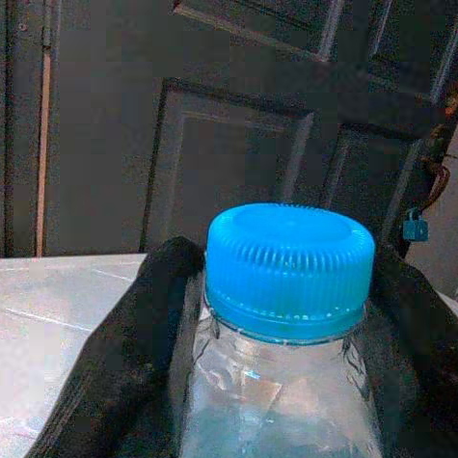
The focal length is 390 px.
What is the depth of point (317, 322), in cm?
6.6
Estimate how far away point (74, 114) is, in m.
0.398
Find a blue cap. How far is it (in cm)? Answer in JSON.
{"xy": [288, 267], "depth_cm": 6.4}
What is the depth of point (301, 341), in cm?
6.8
